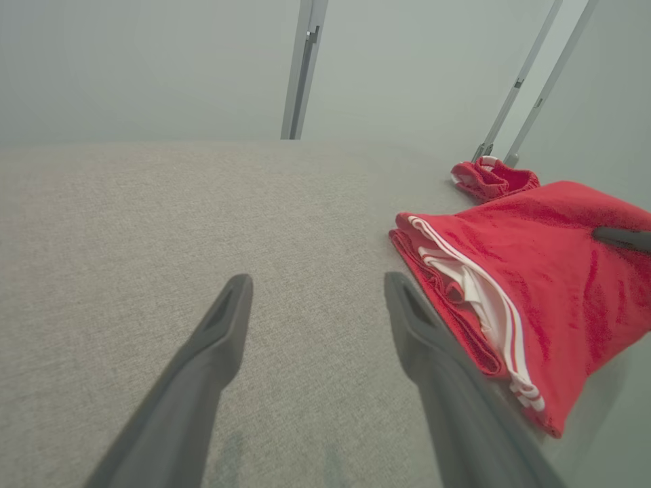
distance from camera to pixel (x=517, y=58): 1202 mm.
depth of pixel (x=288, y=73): 723 mm.
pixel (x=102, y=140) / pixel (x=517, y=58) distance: 1374 mm.
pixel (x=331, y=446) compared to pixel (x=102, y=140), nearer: Pixel (x=331, y=446).
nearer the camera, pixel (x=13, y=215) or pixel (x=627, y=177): Pixel (x=13, y=215).
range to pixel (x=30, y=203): 231 mm.
